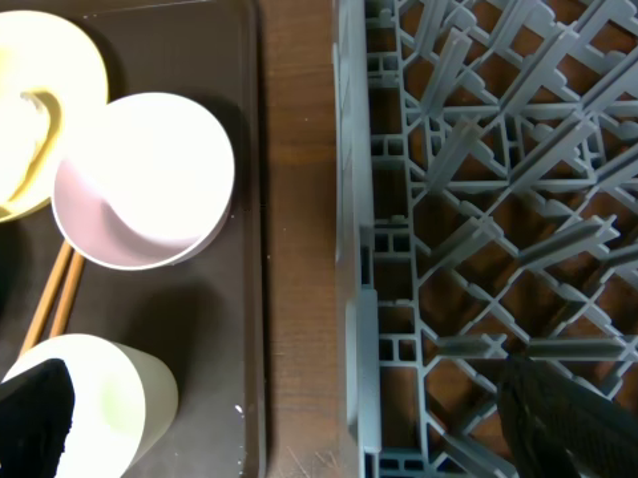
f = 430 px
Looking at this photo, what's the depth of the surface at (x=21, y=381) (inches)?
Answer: Maybe 2.9in.
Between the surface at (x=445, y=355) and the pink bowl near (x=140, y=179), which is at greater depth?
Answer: Probably the pink bowl near (x=140, y=179).
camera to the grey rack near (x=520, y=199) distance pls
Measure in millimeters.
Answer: 294mm or so.
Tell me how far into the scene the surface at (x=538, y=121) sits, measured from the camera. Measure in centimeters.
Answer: Around 30.4cm.
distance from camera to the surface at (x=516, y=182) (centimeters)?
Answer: The surface at (x=516, y=182) sits about 28.0cm away.
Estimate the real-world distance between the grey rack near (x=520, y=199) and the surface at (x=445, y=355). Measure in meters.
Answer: The distance is about 0.118m.
